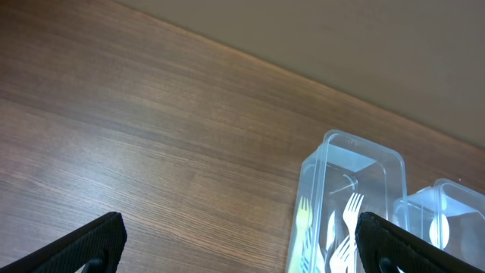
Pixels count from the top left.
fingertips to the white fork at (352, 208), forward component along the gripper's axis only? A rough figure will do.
about 10 inches

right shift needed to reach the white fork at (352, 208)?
yes

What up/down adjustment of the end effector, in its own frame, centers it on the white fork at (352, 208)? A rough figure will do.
down 9 inches

